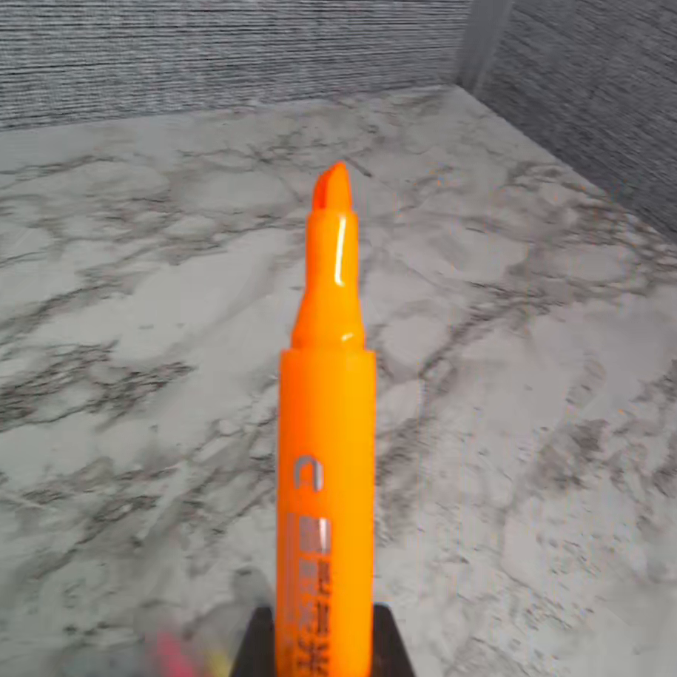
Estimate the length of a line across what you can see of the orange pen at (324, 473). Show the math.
Physical size ≈ 1.5 cm
Endpoints: (278, 473), (375, 474)
Size in the image = sqrt((375 - 278)^2 + (474 - 473)^2) = 97 px
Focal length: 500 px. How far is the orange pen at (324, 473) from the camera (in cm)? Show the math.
Distance from the camera = focal length * physical size / size in the image = 500 * 1.5 / 97 = 7.7 cm
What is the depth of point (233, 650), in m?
0.236
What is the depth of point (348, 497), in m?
0.073
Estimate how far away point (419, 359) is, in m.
0.378
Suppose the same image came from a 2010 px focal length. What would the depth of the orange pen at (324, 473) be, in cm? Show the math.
Distance from the camera = focal length * physical size / size in the image = 2010 * 1.5 / 97 = 31.1 cm
